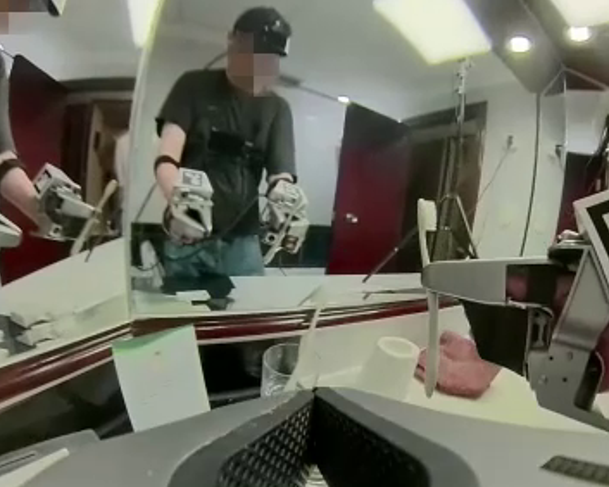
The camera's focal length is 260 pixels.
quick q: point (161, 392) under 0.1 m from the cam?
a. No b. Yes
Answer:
a
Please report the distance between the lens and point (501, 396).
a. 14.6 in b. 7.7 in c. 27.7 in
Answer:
a
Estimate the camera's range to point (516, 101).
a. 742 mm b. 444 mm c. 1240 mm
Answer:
c
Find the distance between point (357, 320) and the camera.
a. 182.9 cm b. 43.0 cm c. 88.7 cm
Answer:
b
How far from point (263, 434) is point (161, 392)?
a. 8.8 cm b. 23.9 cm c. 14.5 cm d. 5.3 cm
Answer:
b
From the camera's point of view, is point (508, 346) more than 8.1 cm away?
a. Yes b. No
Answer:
a
